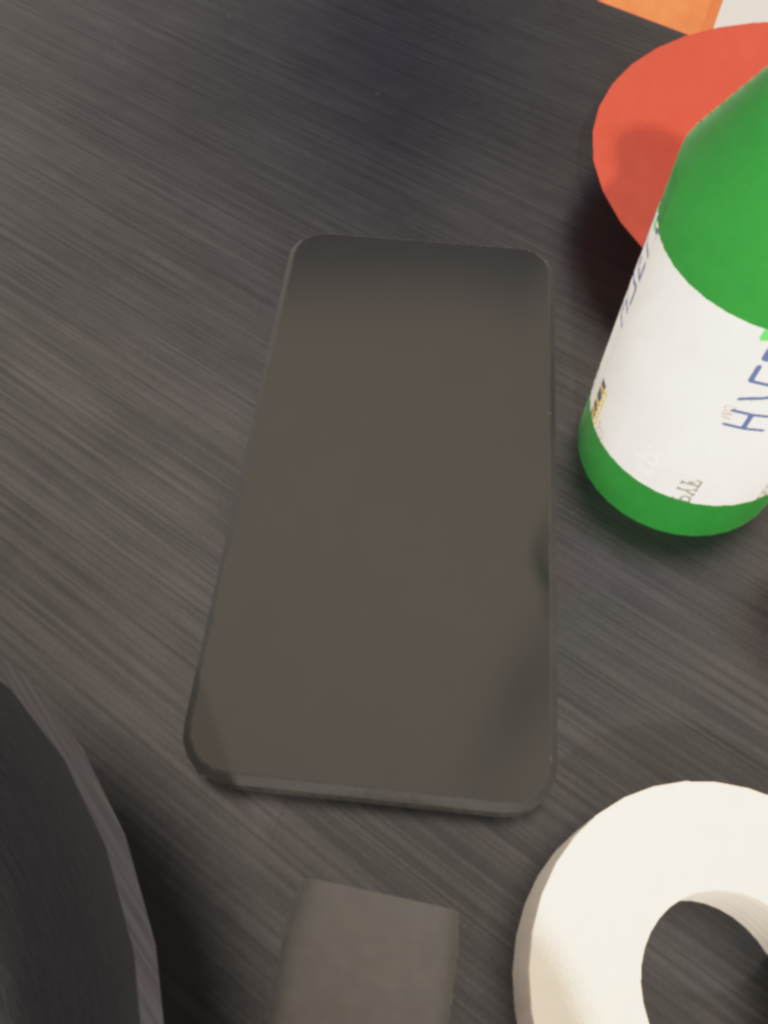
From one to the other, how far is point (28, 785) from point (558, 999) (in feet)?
0.316

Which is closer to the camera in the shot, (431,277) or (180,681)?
(180,681)

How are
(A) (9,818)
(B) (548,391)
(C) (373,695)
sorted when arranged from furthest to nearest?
(B) (548,391) → (C) (373,695) → (A) (9,818)

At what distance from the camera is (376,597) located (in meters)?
0.184

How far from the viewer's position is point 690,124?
0.271m

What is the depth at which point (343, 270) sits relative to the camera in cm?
23.6

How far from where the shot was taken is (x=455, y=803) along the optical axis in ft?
0.535

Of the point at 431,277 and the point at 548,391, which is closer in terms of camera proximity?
the point at 548,391

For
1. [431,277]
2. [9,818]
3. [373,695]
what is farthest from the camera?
[431,277]

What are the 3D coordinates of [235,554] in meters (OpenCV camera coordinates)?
(-0.034, 0.010, 0.189)

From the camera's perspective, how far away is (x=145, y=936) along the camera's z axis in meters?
0.114

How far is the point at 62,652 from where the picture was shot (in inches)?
7.30

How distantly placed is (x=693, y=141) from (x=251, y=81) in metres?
0.202

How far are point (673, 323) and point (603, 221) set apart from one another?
0.389 feet

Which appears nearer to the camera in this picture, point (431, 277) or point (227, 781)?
point (227, 781)

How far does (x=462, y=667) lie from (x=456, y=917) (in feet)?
0.159

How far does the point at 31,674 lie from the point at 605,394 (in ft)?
0.477

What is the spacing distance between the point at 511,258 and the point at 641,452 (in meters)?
0.084

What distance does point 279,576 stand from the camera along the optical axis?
187 millimetres

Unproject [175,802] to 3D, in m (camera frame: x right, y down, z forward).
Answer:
(-0.043, 0.060, 0.169)

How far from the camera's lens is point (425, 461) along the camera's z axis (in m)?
0.203

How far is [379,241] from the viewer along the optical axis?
0.242 m

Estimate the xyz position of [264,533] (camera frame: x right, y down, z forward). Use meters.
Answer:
(-0.028, 0.005, 0.192)
